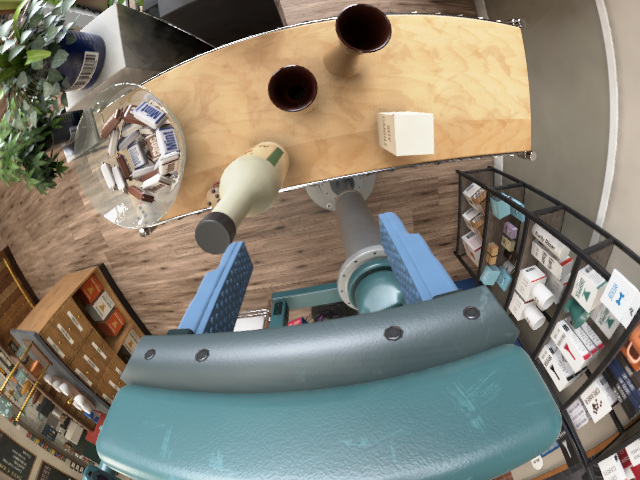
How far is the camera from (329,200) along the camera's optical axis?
1376 millimetres

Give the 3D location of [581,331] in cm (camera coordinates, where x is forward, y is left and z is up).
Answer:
(57.3, -98.3, -34.4)

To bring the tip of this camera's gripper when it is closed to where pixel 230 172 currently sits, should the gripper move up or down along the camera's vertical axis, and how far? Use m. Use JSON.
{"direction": "up", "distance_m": 0.076}

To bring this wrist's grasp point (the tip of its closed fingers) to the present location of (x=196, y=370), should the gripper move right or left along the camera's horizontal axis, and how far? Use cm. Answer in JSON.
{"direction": "left", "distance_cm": 2.8}

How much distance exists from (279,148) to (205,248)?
25.4 centimetres

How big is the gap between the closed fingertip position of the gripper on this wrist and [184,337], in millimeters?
97

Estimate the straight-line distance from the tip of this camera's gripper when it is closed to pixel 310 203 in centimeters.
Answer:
129.4

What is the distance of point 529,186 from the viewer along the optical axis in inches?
38.36

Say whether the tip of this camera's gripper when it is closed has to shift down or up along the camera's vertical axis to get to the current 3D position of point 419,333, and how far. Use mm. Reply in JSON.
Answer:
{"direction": "down", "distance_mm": 21}

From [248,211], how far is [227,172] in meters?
0.063

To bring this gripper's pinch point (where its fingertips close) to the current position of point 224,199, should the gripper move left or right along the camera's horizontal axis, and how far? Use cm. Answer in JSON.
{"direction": "left", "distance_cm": 8.2}

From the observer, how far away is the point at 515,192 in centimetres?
104.1

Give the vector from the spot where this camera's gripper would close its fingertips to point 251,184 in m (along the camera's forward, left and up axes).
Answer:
(0.109, 0.067, 0.059)

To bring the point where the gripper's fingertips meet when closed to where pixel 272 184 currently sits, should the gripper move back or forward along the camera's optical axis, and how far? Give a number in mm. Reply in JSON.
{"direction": "forward", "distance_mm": 134}

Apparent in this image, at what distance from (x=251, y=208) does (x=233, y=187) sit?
3.0 cm

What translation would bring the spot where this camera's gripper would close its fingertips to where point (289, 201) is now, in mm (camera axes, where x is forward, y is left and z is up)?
(1267, 165, 215)

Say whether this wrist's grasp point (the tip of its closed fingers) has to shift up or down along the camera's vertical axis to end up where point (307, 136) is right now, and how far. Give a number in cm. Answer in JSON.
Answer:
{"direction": "up", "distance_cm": 17.8}

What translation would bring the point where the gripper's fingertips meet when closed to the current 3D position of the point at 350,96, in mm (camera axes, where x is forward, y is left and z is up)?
(234, -55, 241)

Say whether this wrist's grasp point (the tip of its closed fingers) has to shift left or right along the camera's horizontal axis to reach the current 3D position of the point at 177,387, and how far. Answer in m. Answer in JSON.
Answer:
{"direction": "left", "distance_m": 0.032}

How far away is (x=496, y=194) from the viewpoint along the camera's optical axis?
3.224ft
